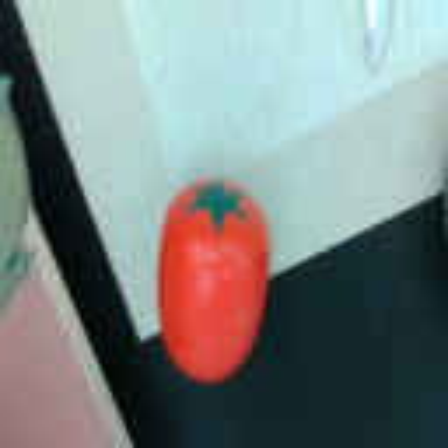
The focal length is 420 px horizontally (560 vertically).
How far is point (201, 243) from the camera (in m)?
0.162
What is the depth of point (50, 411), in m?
0.207
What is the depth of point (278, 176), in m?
0.195
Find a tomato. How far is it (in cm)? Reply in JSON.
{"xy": [215, 260], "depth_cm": 16.2}
